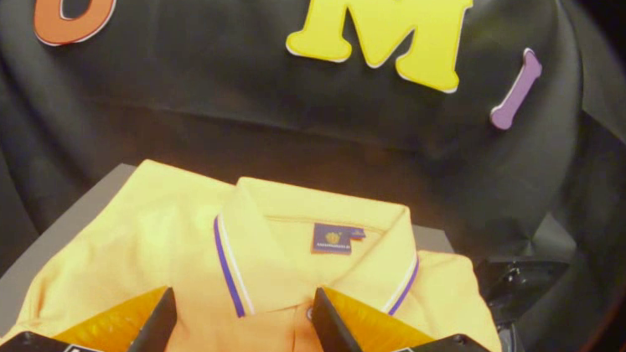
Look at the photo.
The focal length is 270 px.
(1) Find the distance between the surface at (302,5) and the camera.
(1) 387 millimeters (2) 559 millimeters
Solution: 1
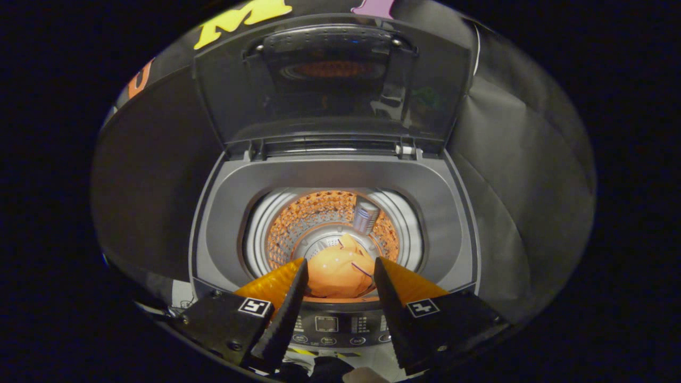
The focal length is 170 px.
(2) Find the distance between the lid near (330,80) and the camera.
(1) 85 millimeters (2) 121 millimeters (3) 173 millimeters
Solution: 3
